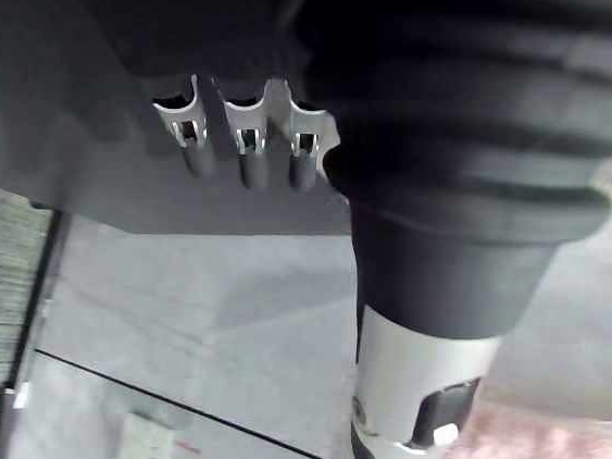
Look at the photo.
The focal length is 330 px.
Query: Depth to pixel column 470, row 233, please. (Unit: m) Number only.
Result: 0.049
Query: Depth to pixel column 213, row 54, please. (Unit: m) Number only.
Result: 0.075
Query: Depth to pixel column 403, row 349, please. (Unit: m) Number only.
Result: 0.065
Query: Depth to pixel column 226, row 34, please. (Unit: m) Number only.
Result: 0.067
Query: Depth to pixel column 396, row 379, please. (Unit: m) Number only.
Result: 0.070
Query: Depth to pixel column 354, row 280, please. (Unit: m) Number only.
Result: 0.392
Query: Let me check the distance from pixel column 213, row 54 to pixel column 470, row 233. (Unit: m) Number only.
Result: 0.066
